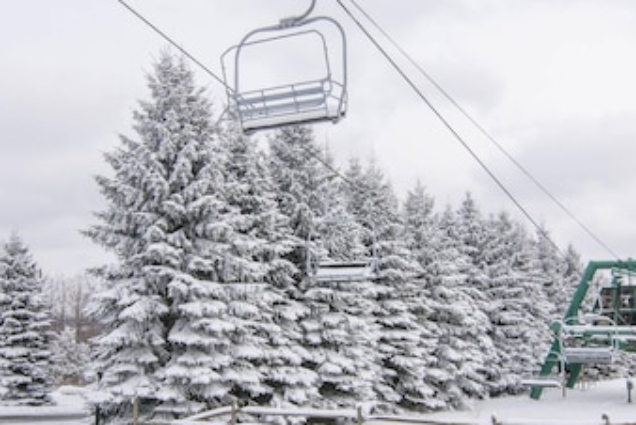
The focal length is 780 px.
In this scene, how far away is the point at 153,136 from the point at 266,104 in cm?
1129

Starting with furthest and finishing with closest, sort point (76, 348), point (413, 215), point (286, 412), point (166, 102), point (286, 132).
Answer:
point (76, 348), point (413, 215), point (286, 132), point (166, 102), point (286, 412)

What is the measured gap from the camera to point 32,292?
3460cm

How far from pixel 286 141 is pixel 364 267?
7310 millimetres

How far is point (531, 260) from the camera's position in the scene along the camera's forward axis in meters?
45.8

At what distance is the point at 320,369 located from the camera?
24.2 metres

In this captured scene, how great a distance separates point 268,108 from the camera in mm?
10590

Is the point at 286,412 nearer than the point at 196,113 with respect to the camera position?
Yes

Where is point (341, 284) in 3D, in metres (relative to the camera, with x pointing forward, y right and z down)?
(25.44, 0.78, 2.38)

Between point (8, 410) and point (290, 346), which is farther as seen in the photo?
point (8, 410)

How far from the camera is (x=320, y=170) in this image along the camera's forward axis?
2612cm

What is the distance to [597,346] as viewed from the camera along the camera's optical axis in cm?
3083

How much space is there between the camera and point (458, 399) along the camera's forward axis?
107 ft

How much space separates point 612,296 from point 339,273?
732 inches

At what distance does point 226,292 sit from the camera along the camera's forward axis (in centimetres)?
2063

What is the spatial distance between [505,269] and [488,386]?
6370 mm

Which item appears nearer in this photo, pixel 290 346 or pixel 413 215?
pixel 290 346

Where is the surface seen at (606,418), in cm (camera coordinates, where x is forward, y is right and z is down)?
(1727, 656, 467)

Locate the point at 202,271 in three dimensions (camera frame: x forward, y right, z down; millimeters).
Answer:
(20999, -3120, 1601)

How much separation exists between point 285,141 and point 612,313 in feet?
57.6

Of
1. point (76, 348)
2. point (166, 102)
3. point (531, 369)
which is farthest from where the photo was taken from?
point (76, 348)

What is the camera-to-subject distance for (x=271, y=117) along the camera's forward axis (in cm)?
1054

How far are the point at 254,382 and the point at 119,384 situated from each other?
351 centimetres
